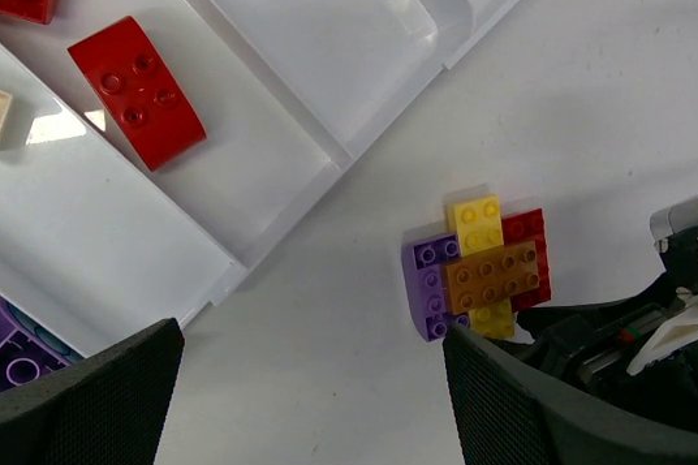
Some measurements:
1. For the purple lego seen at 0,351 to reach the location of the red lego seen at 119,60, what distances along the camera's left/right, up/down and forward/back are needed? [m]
right by 0.055, then up by 0.126, then back by 0.006
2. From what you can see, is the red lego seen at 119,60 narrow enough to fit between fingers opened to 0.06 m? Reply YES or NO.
YES.
